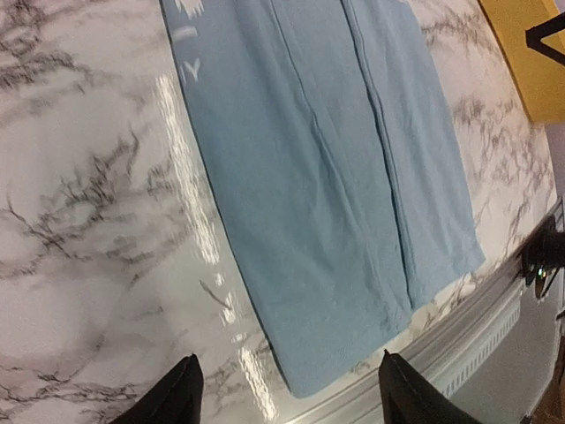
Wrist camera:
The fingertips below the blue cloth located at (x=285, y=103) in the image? yes
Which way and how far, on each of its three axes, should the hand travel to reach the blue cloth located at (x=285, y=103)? left by 3 mm, up by 77 mm, forward by 156 mm
